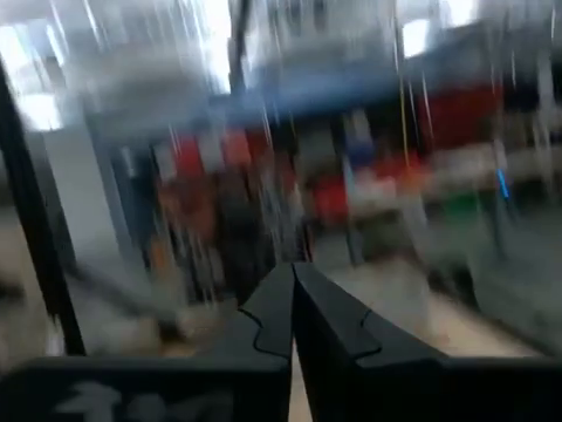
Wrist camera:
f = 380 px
Q1. In three-dimensional space, how far apart are the spot at (x=423, y=81) and the spot at (x=264, y=116)? Measure in m. Digits only.
A1. 1.67

Q2. Depth reading at the spot at (x=176, y=97)? Measure in m. Digits only.
A2. 3.68

Q3. Camera distance of the spot at (x=264, y=116)? Measure in m. Digits only.
A3. 3.83

Q4. Determine whether the spot at (x=168, y=325) or the spot at (x=274, y=79) is closer to the camera.
A4. spot at (x=168, y=325)

Q5. From where this photo was taken, how far away is the spot at (x=100, y=94)? Measure in m. Digits only.
A5. 3.58

Q6. If you measured straight from the spot at (x=168, y=325) to the spot at (x=176, y=97) with a ruler, what would you get? Measure in m. Digits only.
A6. 3.31

Q7. How far does the spot at (x=423, y=81) lie from the point of view of this shot? Measure in m. Digits only.
A7. 3.96

Q8. For this image, determine the depth of the spot at (x=226, y=42). Measure in m. Digits only.
A8. 3.68

